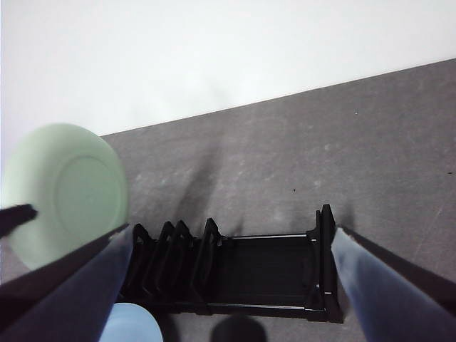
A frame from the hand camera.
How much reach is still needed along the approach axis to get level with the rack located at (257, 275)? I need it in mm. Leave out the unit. 257
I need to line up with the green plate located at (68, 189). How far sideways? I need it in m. left 0.199
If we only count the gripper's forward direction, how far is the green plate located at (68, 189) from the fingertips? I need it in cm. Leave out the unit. 24.0
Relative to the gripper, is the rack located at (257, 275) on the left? nope
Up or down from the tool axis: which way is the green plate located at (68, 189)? down
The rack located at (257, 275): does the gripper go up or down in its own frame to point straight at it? down
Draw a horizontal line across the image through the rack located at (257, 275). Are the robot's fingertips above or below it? above
